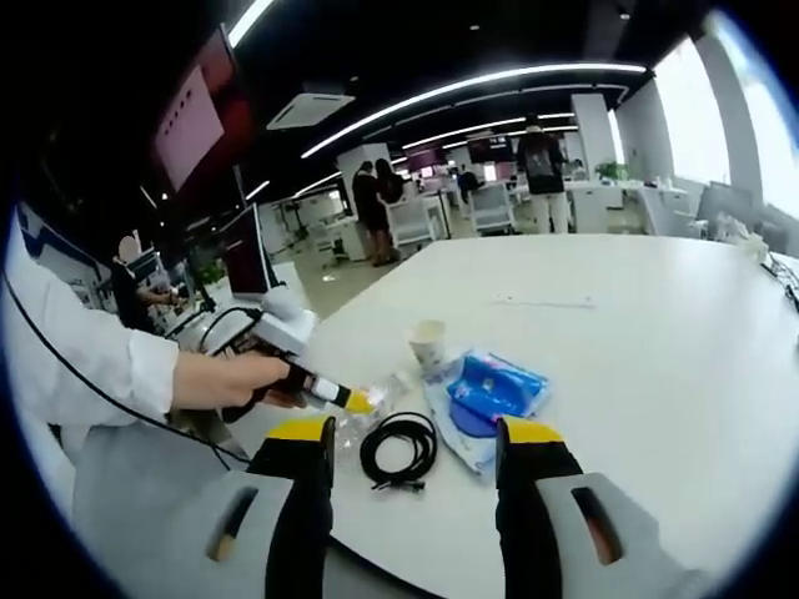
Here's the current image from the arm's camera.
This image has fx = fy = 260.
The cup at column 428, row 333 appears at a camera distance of 0.451 m.
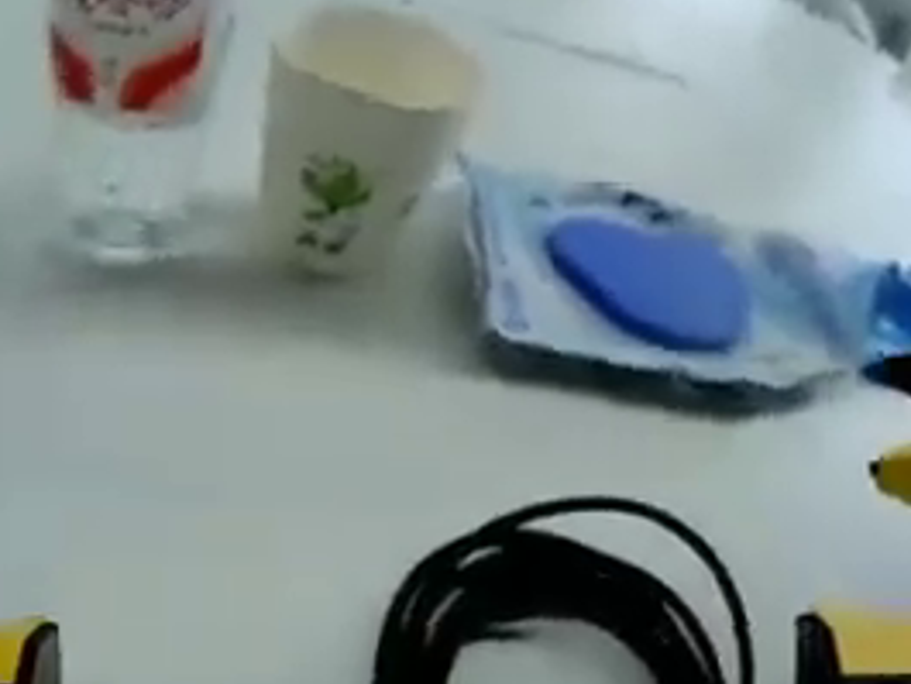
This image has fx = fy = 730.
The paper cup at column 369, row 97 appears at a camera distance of 0.202 m.
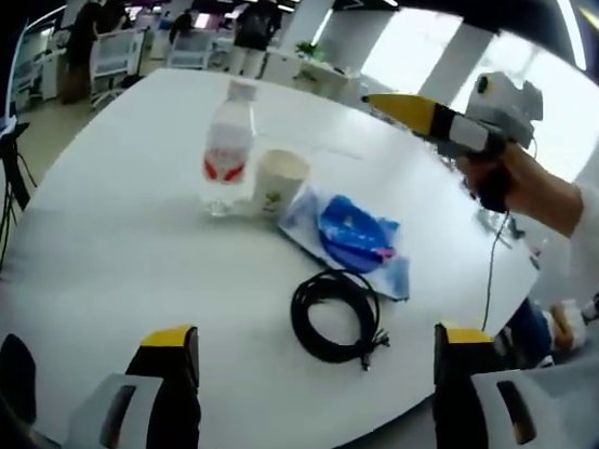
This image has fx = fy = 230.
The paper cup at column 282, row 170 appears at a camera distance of 0.291 m.
